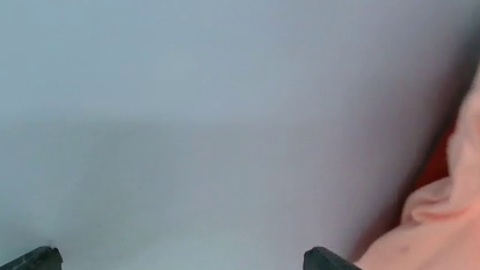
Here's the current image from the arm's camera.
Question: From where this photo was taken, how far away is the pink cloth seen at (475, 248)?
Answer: 22.4 centimetres

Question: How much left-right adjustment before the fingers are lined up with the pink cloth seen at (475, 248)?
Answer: 14.5 centimetres right

